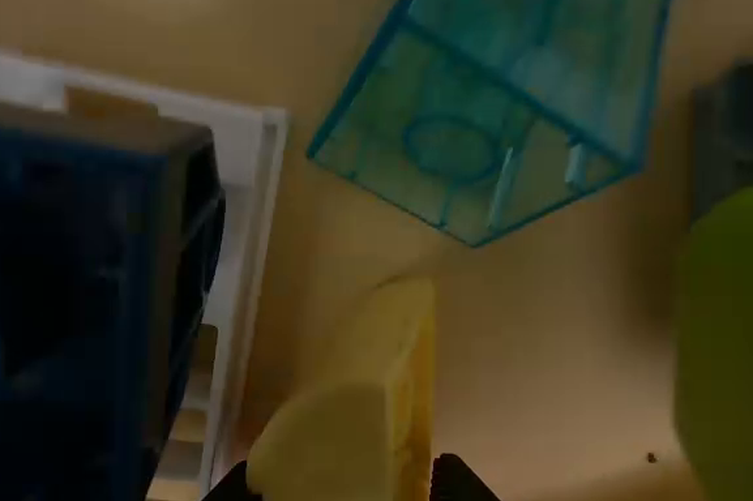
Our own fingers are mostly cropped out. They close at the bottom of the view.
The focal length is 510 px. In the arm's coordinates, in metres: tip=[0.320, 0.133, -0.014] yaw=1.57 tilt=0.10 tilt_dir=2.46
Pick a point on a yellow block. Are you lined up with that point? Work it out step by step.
Yellow block: pixel (336, 484)
Where the gripper would land: (349, 486)
Gap right in the picture ~ -0.003 m
Gap up in the picture ~ 0.018 m
Picture right, in the arm's axes = (cos(yaw), sin(yaw)) = (cos(1.57), sin(1.57)) = (0.001, 1.000)
Picture up, in the arm's axes = (-sin(yaw), cos(yaw)) = (-1.000, 0.001)
Move = gap right * picture right + gap up * picture up = -0.003 * (0.001, 1.000) + 0.018 * (-1.000, 0.001) = (-0.018, -0.003) m
Goal = tip + move = (0.320, 0.133) + (-0.018, -0.003) = (0.302, 0.130) m
Distance to move = sqrt((-0.018)**2 + (-0.003)**2) = 0.018 m
Lined up (within 0.02 m)? 0.018 < 0.02, so yes
